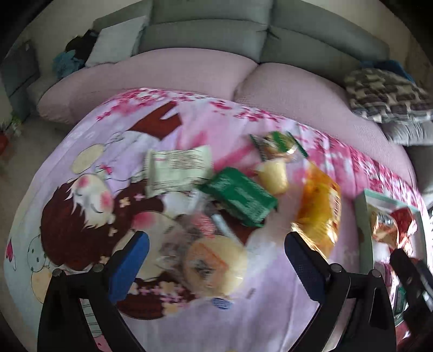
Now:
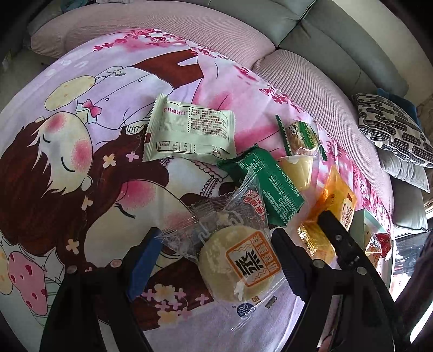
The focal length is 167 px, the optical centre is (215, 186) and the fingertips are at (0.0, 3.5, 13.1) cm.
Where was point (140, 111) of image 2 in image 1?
[139, 164]
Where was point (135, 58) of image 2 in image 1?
[129, 121]
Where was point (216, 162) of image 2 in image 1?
[197, 188]
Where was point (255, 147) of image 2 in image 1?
[227, 168]
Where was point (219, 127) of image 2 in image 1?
[194, 162]
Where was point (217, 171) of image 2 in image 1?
[201, 195]
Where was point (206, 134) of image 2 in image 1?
[185, 170]
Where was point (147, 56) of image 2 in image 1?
[138, 118]
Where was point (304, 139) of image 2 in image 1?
[279, 146]
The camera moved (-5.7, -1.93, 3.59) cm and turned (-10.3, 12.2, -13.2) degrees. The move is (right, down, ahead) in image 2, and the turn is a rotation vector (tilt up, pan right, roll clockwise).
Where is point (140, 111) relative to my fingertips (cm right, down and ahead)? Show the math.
Same point in image 1: (139, 164)
Lens distortion: noticeable, but triangulation still works here
With the camera's turn undone = (139, 164) rotated by (10.3, -12.2, 13.2) degrees = (98, 102)
Shift in x = 98 - 140 = -42 px
Pixels from centre = 98 - 215 = -117 px
Depth = (focal length * move right - pixels from centre * move ahead) / shift = (167 * (-5.7) - (-117) * 3.59) / (-42) = (-951.9 - (-420.03)) / (-42) = -531.87 / (-42) = 12.7 cm
Right of the camera: about -6.7 cm
Down from the camera: about -6.7 cm
From the fingertips = (right, down, depth) - fingertips = (-6.7, -6.7, 12.7) - (0.0, 3.5, 13.1) = (-6.7, -10.2, -0.4) cm
Between the fingers? no
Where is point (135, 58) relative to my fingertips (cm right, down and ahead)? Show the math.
Same point in image 1: (129, 121)
Lens distortion: too large to triangulate
Estimated depth: about 15.4 cm
Right of the camera: about -10.8 cm
Down from the camera: about -17.2 cm
From the fingertips = (right, down, depth) - fingertips = (-10.8, -17.2, 15.4) - (0.0, 3.5, 13.1) = (-10.8, -20.7, 2.3) cm
Between the fingers? no
